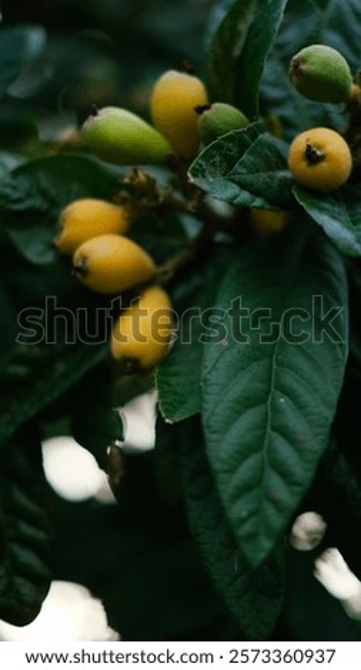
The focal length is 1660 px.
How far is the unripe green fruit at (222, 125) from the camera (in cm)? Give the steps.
Edges: (200, 140), (247, 119)
Real span ≈ 2.7 cm
Span in pixels = sqrt((247 - 200)^2 + (140 - 119)^2) = 51 px
Distance = focal length * real span / span in pixels = 1660 * 2.7 / 51 = 87.9 cm
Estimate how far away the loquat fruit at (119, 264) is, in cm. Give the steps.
Edges: (72, 264), (154, 264)
Real span ≈ 4.4 cm
Span in pixels = 154 - 72 = 82 px
Distance = focal length * real span / span in pixels = 1660 * 4.4 / 82 = 89.1 cm
